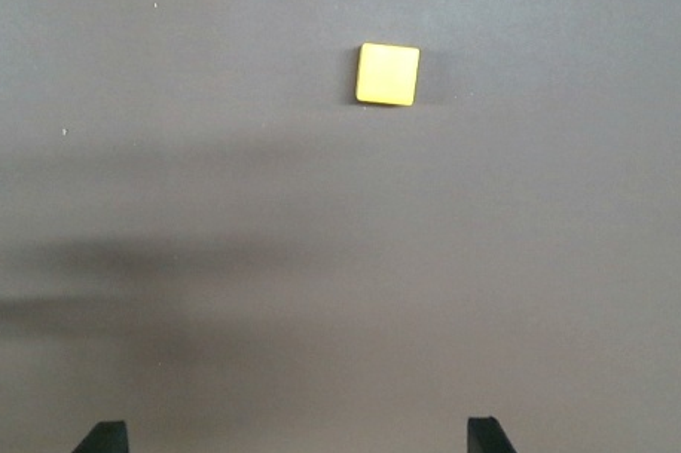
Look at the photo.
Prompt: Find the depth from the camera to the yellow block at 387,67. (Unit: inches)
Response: The camera is 20.5 in from the yellow block at 387,67.

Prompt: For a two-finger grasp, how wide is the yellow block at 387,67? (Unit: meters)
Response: Maybe 0.051 m.

